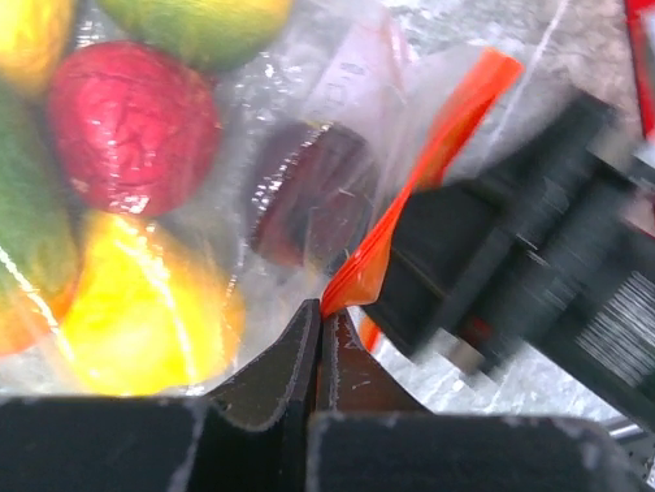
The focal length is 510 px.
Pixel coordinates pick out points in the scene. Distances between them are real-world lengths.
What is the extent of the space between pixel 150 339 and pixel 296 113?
13.1 centimetres

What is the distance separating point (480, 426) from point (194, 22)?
8.60 inches

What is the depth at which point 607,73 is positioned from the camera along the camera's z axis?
0.348 m

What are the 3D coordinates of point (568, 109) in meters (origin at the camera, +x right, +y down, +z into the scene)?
(0.073, -0.041, 0.151)

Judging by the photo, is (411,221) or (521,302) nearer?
(521,302)

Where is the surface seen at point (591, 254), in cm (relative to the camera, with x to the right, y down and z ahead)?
(8.2, 0.3, 15.3)

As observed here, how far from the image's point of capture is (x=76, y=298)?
21.3 cm

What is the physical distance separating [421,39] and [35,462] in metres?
0.292

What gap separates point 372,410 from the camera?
0.245ft

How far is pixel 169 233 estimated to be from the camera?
23.2 centimetres

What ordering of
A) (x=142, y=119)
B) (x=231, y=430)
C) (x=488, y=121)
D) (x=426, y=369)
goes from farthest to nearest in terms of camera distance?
1. (x=426, y=369)
2. (x=488, y=121)
3. (x=142, y=119)
4. (x=231, y=430)

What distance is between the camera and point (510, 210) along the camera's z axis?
0.158 meters

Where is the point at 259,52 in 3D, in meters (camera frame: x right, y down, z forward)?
(-0.032, -0.092, 0.244)

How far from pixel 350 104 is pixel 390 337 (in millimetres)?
148

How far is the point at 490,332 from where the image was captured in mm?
163

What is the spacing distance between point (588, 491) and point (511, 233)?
0.133m

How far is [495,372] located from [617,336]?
0.130 ft

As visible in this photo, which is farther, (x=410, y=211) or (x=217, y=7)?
(x=217, y=7)

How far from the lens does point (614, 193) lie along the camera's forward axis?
0.484 ft

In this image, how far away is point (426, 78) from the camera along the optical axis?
0.288m

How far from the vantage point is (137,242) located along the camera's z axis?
22.2 centimetres

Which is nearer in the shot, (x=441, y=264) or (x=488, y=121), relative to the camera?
(x=441, y=264)

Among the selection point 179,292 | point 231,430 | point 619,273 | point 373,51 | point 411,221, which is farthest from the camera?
point 373,51
